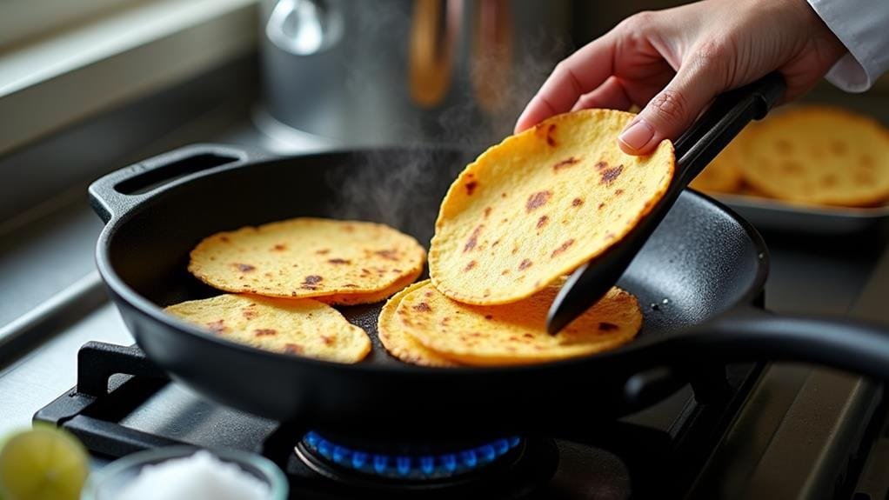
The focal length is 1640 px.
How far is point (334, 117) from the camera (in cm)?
109.2
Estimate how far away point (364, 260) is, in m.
0.874
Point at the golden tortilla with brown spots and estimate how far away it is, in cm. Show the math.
Location: (515, 327)
Edge pixels: (399, 325), (639, 327)
Size in the image = sqrt((639 - 399)^2 + (327 - 325)^2) = 240 px
Actual size ≈ 11.1 cm
Distance = focal length * actual size / size in the image = 1640 * 11.1 / 240 = 75.8 cm
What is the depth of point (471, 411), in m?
0.641
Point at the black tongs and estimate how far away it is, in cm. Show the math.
Location: (685, 170)
Edge pixels: (549, 330), (772, 73)
Size in the image = sqrt((772 - 549)^2 + (330 - 73)^2) = 340 px
Actual size ≈ 15.5 cm
Distance = focal length * actual size / size in the image = 1640 * 15.5 / 340 = 74.8 cm
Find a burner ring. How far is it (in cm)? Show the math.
Location: (403, 460)
Edge pixels: (301, 460), (520, 453)
Size in the image = sqrt((520 - 301)^2 + (460 - 453)^2) = 219 px
Actual size ≈ 9.3 cm
Distance = focal length * actual size / size in the image = 1640 * 9.3 / 219 = 69.6 cm
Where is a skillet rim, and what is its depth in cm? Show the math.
Location: (330, 365)
Edge pixels: (96, 263), (752, 301)
Size in the image = sqrt((752 - 96)^2 + (301 - 263)^2) = 657 px
Actual size ≈ 26.9 cm
Distance = focal length * actual size / size in the image = 1640 * 26.9 / 657 = 67.1 cm
